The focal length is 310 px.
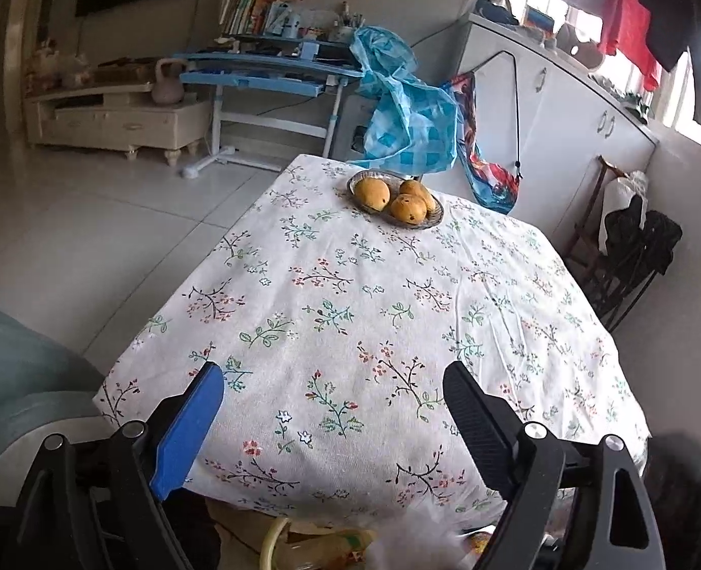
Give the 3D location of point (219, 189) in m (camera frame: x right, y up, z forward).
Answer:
(-0.571, 0.420, 1.250)

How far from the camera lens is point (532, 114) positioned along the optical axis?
3.491ft

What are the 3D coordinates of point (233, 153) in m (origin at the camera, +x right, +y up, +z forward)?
(-0.628, 0.719, 1.521)

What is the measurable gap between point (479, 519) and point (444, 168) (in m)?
1.096

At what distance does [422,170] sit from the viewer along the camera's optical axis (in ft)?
3.859

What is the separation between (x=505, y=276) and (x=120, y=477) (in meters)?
0.443

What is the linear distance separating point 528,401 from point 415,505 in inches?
5.60

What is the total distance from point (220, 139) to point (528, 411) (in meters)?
1.828

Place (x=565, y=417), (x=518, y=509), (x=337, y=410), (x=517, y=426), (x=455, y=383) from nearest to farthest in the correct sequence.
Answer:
(x=518, y=509) → (x=517, y=426) → (x=455, y=383) → (x=337, y=410) → (x=565, y=417)

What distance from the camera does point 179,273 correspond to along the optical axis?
2.758ft

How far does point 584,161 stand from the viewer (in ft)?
3.703

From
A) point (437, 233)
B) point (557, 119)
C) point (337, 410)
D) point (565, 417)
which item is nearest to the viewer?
point (337, 410)

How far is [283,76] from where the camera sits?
93.5 cm

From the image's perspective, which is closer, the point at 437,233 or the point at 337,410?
the point at 337,410

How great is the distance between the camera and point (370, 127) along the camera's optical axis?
42.72 inches

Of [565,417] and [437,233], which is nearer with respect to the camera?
[565,417]

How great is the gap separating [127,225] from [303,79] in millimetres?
838

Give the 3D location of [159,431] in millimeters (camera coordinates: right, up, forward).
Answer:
(-50, -40, 66)

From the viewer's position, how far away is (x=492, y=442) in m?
0.073

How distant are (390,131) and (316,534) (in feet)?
4.013

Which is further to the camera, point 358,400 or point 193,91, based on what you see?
point 193,91

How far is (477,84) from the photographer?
1040 mm

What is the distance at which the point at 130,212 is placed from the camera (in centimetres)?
98.7
